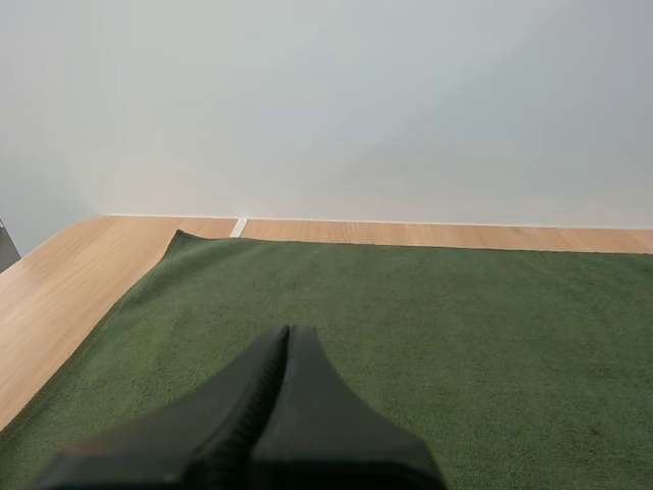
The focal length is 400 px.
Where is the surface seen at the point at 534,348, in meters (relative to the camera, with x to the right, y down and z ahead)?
(0.151, 0.080, 0.296)

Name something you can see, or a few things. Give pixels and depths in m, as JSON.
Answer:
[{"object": "towel", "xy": [429, 327], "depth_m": 0.322}]

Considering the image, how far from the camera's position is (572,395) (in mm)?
261

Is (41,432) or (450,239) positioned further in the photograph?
(450,239)

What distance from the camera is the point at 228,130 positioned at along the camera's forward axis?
17.61 inches

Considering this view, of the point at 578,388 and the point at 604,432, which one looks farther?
the point at 578,388

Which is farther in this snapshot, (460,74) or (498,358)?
(460,74)

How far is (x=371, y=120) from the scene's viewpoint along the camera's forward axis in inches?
16.97

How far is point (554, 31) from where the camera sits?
0.375 m

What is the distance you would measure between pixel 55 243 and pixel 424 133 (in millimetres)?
441

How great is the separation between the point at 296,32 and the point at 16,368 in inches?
14.73

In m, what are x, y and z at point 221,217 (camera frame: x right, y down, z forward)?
(-0.143, -0.031, 0.508)

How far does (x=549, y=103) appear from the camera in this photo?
40.9 centimetres

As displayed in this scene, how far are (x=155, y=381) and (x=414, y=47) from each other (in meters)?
0.373

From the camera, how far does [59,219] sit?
1.731 feet

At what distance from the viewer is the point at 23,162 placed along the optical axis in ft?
1.593

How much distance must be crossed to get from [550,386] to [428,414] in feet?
0.298

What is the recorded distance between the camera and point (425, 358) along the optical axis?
292mm
